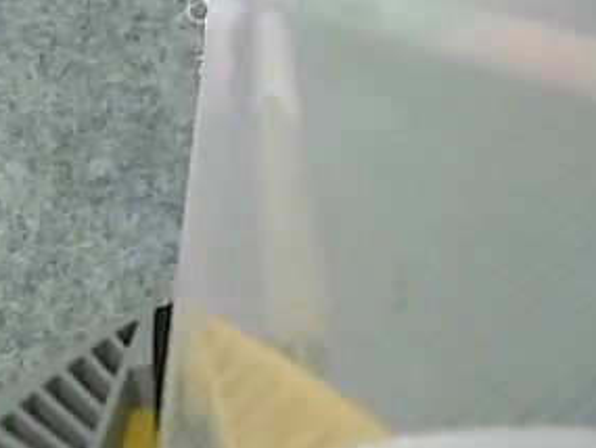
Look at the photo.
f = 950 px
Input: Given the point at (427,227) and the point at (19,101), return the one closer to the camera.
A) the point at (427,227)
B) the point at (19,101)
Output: A
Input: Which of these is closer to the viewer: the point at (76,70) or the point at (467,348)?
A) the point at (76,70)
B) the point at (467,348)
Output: B
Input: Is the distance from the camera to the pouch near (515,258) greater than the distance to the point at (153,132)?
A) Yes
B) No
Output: B
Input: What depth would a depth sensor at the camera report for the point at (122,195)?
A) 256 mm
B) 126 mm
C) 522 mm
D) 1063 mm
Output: A
